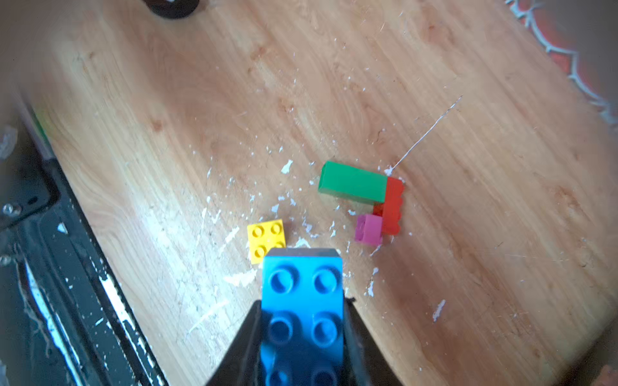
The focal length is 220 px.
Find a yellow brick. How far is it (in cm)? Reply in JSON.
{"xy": [265, 234], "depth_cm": 23.6}
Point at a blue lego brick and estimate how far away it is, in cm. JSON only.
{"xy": [301, 349], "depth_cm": 8.0}
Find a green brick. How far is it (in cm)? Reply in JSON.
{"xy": [348, 182], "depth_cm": 26.0}
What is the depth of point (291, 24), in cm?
33.2
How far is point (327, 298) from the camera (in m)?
0.08
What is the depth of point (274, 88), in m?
0.31
